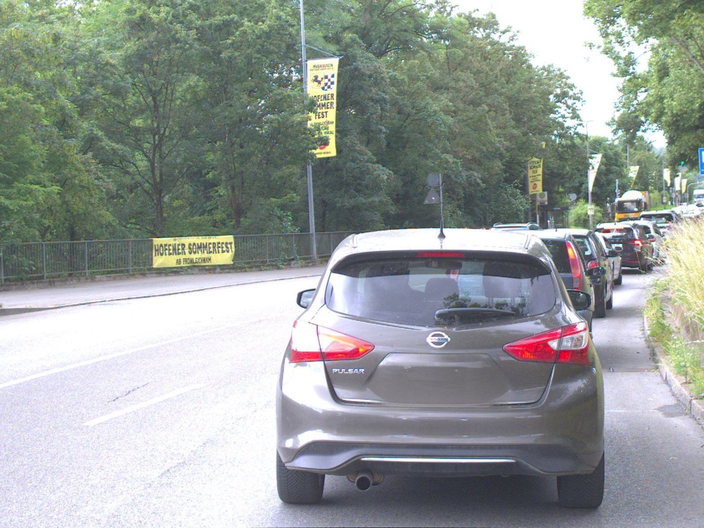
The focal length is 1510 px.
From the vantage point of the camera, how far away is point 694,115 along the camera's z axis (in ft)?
196

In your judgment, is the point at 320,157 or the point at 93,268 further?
the point at 320,157

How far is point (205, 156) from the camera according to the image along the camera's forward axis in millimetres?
50997

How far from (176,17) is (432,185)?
86.7 ft

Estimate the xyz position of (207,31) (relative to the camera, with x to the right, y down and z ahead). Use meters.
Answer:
(-4.86, -7.75, 50.51)

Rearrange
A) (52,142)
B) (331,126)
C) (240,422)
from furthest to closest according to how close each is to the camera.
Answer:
(331,126) > (52,142) > (240,422)

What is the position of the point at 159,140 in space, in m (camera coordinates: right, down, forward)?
(-6.70, -4.27, 52.44)

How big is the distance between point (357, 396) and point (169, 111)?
4457cm

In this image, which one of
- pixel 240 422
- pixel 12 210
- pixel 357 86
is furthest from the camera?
pixel 357 86

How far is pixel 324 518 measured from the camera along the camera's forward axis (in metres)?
8.01

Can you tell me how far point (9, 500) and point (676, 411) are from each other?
249 inches

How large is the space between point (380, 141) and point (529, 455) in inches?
2380

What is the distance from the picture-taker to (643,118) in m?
73.8

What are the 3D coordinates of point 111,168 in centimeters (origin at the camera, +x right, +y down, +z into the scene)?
(-728, -288, 4570)

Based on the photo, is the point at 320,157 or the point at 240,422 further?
the point at 320,157

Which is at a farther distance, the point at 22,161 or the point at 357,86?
the point at 357,86

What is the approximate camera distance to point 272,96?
52.8m

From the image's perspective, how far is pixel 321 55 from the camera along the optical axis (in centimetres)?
6266

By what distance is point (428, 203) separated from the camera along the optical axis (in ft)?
242

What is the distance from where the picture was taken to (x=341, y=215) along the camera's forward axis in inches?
2442

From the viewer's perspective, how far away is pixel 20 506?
8.39 m

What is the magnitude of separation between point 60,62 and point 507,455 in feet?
139

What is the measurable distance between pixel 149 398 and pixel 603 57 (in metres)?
32.7
